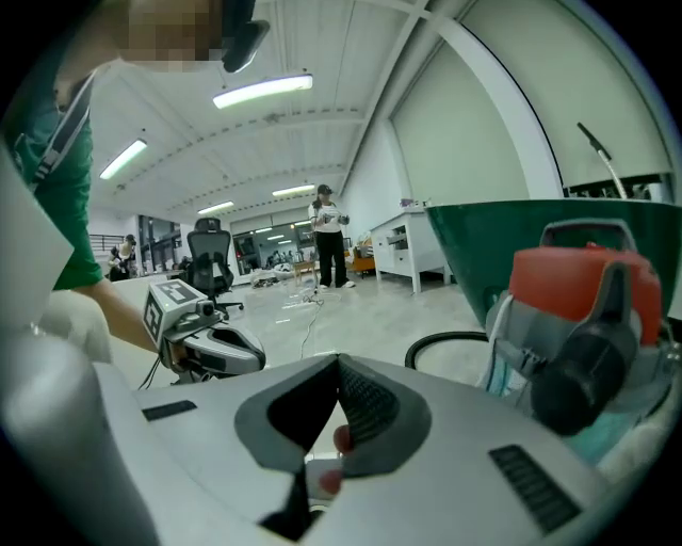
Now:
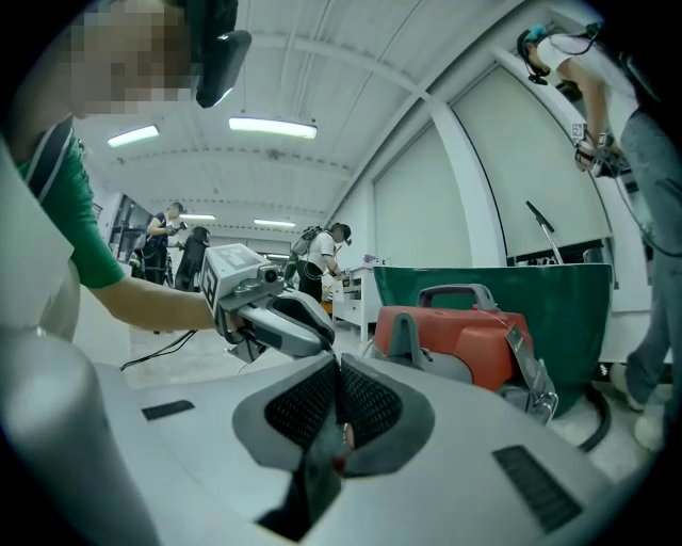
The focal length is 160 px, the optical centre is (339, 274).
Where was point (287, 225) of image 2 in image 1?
[306, 188]
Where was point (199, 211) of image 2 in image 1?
[216, 202]
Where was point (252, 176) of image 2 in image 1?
[256, 149]
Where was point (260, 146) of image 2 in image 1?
[256, 115]
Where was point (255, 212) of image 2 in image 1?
[270, 185]
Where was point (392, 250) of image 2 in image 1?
[430, 189]
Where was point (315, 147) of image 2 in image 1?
[316, 97]
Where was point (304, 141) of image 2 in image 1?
[301, 94]
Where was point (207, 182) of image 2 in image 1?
[213, 171]
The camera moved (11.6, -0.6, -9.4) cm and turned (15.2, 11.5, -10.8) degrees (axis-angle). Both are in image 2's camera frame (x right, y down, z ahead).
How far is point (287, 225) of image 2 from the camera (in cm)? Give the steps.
Same point in image 1: (306, 188)
Lens distortion: small
With the camera's turn undone = (306, 188) rotated by (-15.2, -11.5, 10.8) degrees = (288, 227)
Parallax in y = 227 − 225 = 2 px, too small to triangulate
Depth ≈ 459.4 cm
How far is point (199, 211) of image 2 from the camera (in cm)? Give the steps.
Same point in image 1: (216, 202)
Lens distortion: too large to triangulate
Depth ≈ 359.6 cm
